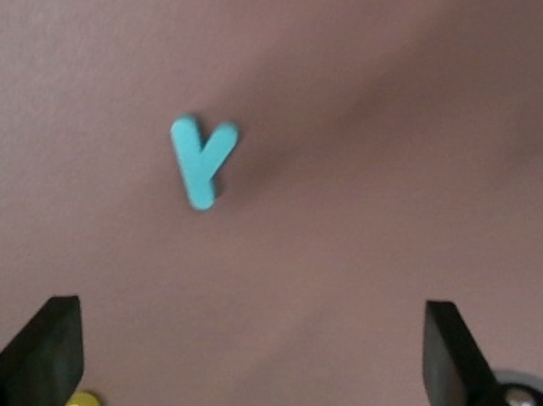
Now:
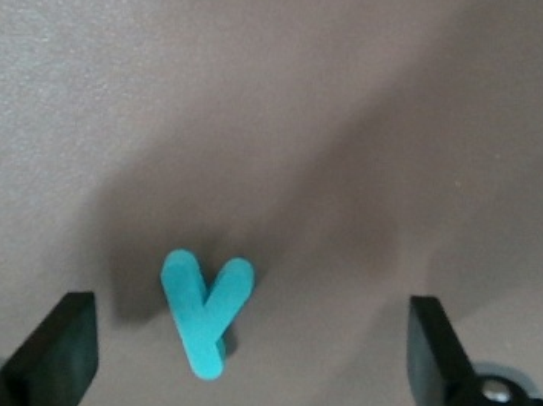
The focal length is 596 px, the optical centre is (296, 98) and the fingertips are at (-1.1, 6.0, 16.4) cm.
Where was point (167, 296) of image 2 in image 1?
[174, 147]
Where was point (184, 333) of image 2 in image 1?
[185, 174]
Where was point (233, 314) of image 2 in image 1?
[222, 160]
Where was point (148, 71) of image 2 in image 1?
out of view
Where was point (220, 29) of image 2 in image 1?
out of view
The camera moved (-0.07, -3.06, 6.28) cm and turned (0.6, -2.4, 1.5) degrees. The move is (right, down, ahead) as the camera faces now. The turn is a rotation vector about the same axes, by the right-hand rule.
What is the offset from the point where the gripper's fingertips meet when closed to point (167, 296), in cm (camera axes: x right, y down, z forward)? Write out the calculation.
Match in image 1: (174, 147)
Lens distortion: small
Without the rotation = (174, 147) rotated by (-0.6, 2.4, -1.5) degrees = (201, 156)
Shift in y = 156 - 296 = -140 px
Pixels from centre = 156 - 98 = 58 px
Depth = (focal length × move down - pixels from centre × move ahead) / shift = (596 × (-3.06) - 58 × 6.28) / (-140) = (-1823.76 - 364.24) / (-140) = -2188 / (-140) = 15.6 cm
Right of the camera = (x - centre x) × depth / focal length = (167 - 296) × 15.6 / 596 = -3.4 cm
Down from the camera = (y - centre y) × depth / focal length = (296 - 98) × 15.6 / 596 = 5.2 cm
From the fingertips = (right, down, depth) - fingertips = (-3.4, 5.2, 15.6) - (-1.1, 6.0, 16.4) = (-2.3, -0.8, -0.8) cm
Between the fingers? maybe
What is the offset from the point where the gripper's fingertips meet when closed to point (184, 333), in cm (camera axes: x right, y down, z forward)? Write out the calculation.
Match in image 1: (185, 174)
Lens distortion: small
Without the rotation = (185, 174) rotated by (-0.6, 2.4, -1.5) degrees = (213, 182)
Shift in y = 182 - 333 = -151 px
Pixels from centre = 182 - 98 = 84 px
Depth = (focal length × move down - pixels from centre × move ahead) / shift = (596 × (-3.06) - 84 × 6.28) / (-151) = (-1823.76 - 527.52) / (-151) = -2351.28 / (-151) = 15.6 cm
Right of the camera = (x - centre x) × depth / focal length = (184 - 296) × 15.6 / 596 = -2.9 cm
Down from the camera = (y - centre y) × depth / focal length = (333 - 98) × 15.6 / 596 = 6.2 cm
From the fingertips = (right, down, depth) - fingertips = (-2.9, 6.2, 15.6) - (-1.1, 6.0, 16.4) = (-1.8, 0.2, -0.8) cm
Between the fingers? yes
